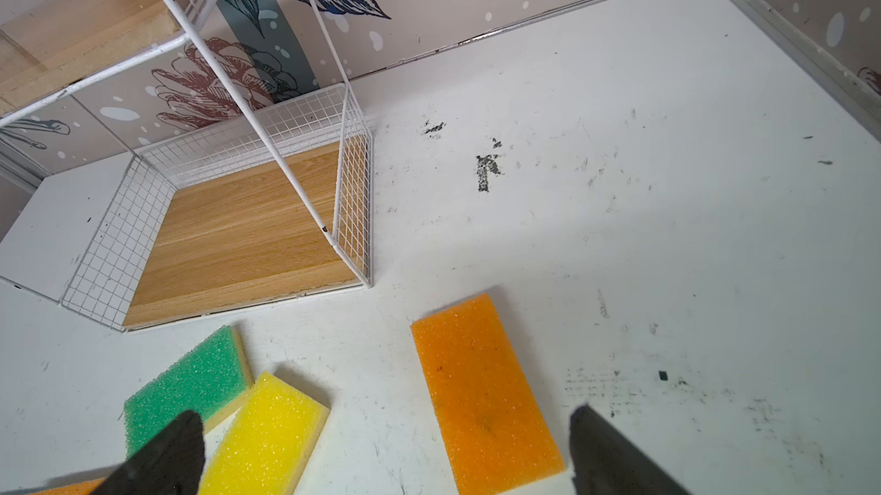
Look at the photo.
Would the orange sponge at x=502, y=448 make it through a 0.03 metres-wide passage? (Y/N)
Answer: N
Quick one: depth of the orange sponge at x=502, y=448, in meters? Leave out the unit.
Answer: 0.235
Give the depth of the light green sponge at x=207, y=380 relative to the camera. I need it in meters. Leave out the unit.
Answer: 0.330
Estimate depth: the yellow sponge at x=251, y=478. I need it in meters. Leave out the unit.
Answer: 0.273
